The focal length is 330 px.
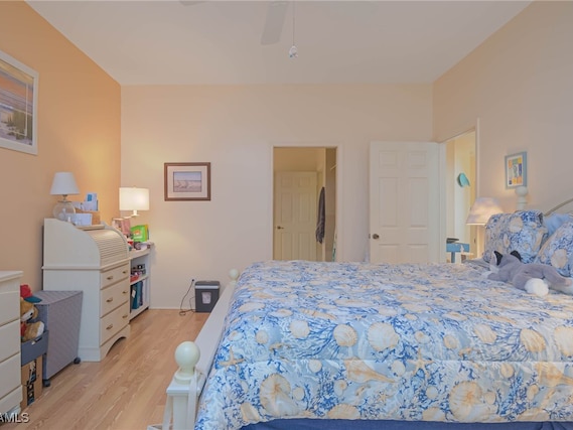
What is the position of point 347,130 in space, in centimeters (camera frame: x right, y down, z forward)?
(75, -103, 408)

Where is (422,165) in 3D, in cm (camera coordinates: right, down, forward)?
(160, -58, 395)

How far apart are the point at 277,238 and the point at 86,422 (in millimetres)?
4555

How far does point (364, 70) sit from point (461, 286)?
2730 millimetres

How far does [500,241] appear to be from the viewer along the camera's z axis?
7.25ft

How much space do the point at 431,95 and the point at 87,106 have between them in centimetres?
385

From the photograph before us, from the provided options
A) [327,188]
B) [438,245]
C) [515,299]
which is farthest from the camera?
[327,188]

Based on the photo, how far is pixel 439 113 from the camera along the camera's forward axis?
393 cm

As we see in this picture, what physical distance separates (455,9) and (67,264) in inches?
142

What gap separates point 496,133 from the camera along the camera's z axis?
295cm

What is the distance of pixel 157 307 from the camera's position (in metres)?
4.06

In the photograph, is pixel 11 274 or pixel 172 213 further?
pixel 172 213

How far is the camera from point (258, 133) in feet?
13.4

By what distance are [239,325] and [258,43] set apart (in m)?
2.73

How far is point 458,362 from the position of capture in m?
1.16

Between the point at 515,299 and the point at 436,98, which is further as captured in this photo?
the point at 436,98

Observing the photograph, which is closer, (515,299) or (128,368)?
(515,299)

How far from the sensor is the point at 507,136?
9.25 ft

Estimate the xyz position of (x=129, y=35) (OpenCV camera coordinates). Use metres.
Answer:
(-1.39, -1.59, 2.94)

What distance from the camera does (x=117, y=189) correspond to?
13.0ft

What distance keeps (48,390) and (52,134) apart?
6.46 feet

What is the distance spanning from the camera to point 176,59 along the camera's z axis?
341 cm

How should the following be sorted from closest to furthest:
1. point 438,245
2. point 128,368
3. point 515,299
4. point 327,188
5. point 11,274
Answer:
1. point 515,299
2. point 11,274
3. point 128,368
4. point 438,245
5. point 327,188
